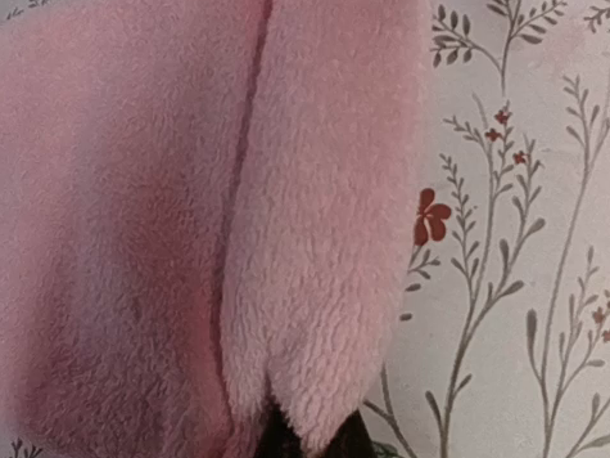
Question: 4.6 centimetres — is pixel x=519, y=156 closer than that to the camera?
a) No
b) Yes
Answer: a) No

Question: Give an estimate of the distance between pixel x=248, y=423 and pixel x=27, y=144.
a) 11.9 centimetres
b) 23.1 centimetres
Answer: a) 11.9 centimetres

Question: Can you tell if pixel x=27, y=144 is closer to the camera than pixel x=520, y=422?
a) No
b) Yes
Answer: a) No

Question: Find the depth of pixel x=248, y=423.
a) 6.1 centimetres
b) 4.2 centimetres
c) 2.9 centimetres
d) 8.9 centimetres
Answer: d) 8.9 centimetres

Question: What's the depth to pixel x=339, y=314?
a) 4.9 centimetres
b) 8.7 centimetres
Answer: b) 8.7 centimetres

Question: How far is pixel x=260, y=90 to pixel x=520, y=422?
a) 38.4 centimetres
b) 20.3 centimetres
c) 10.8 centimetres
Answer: c) 10.8 centimetres

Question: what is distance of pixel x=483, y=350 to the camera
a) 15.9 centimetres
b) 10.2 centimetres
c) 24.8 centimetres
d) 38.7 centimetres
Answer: b) 10.2 centimetres

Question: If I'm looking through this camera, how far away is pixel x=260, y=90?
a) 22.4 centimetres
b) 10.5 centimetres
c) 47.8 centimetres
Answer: b) 10.5 centimetres

